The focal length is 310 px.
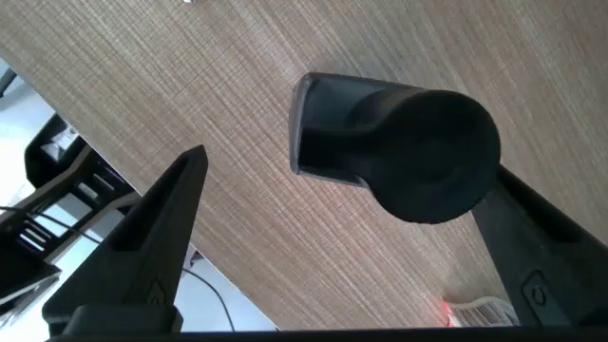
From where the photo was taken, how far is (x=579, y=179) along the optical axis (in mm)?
221

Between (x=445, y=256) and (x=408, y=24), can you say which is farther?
(x=445, y=256)

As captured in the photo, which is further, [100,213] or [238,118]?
[100,213]

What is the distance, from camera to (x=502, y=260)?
94 millimetres

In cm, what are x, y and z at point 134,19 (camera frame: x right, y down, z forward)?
(-9.9, -8.8, 18.1)

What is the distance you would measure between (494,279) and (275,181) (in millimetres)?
183

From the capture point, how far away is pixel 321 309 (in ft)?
0.761

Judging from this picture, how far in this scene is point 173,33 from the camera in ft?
0.604

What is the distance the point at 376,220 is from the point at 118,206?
70.7 centimetres

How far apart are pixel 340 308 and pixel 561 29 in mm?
239

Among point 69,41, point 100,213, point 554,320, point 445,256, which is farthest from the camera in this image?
point 100,213

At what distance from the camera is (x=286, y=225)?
215mm

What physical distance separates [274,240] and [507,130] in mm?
176

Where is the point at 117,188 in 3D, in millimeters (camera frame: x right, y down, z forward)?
(-431, 45, 719)

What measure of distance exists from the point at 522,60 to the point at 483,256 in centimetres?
13.9

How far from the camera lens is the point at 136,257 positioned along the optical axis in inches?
2.92

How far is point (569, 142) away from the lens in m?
0.214

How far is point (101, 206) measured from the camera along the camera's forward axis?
68.7cm

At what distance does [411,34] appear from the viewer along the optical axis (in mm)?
193

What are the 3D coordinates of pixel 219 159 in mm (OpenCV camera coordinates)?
(-54, -6, 202)

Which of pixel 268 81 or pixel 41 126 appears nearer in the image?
pixel 268 81

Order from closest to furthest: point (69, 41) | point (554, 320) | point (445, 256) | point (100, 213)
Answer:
point (554, 320)
point (69, 41)
point (445, 256)
point (100, 213)

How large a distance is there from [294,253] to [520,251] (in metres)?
0.155
